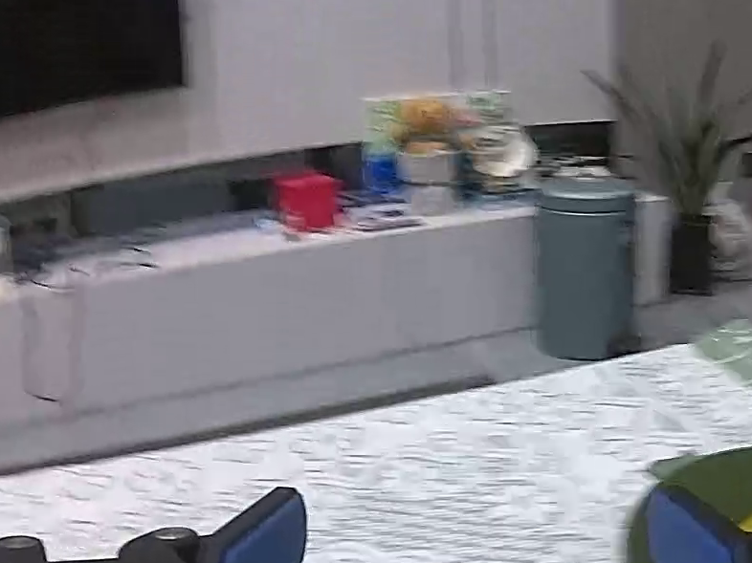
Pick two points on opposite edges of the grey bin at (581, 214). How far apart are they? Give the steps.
True size: about 22.4 cm
Opposite edges: (538, 269), (633, 269)
Size in the image = 633 - 538 = 95 px
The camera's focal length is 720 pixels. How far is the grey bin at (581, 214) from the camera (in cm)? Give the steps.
Depth = focal length * true size / size in the image = 720 * 22.4 / 95 = 169.8 cm
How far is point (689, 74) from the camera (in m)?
2.083
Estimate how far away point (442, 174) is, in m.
1.784
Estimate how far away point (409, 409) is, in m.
0.627
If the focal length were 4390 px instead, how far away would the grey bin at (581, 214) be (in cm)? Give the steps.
Depth = focal length * true size / size in the image = 4390 * 22.4 / 95 = 1035.1 cm
